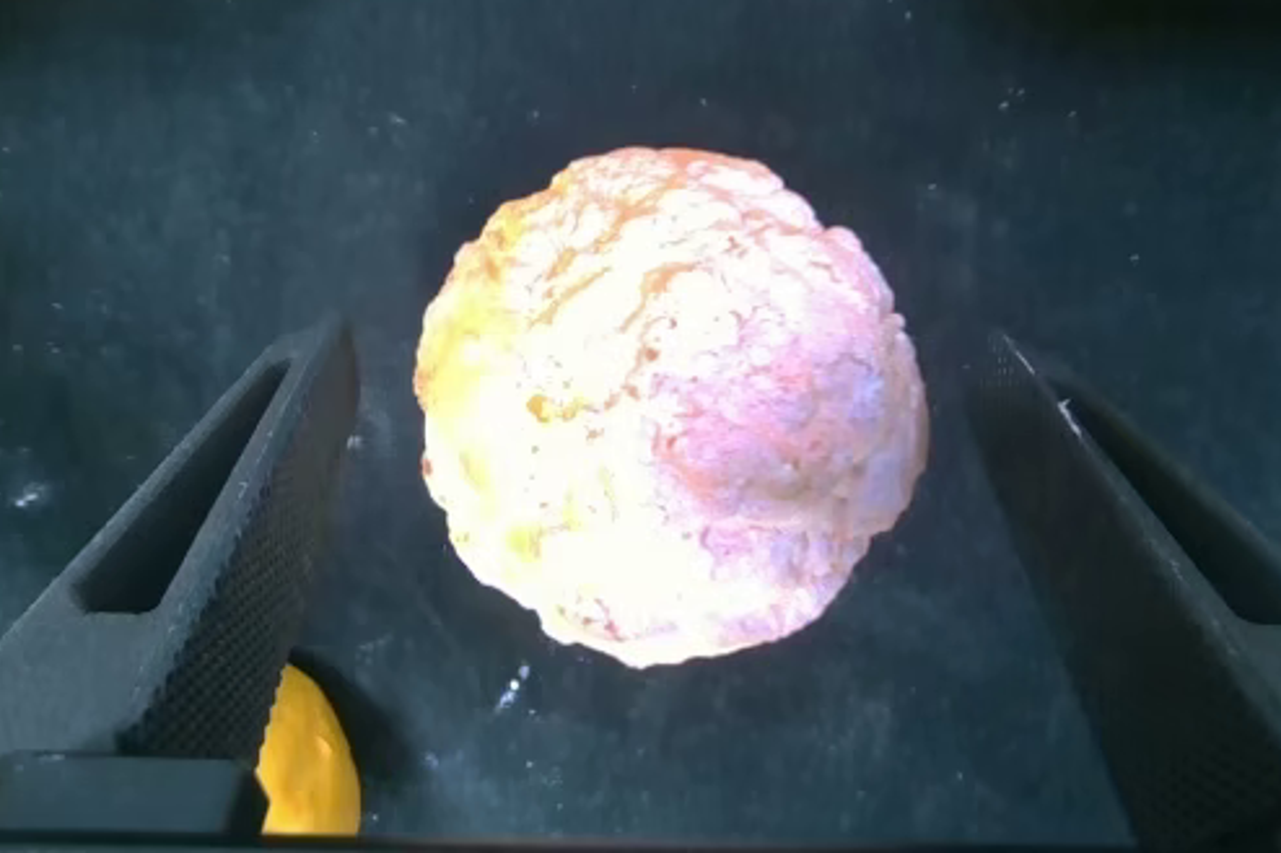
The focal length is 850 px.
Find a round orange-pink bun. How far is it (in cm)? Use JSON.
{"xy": [670, 400], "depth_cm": 9.1}
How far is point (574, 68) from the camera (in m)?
0.136
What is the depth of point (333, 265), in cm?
14.6
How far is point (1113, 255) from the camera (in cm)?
13.9
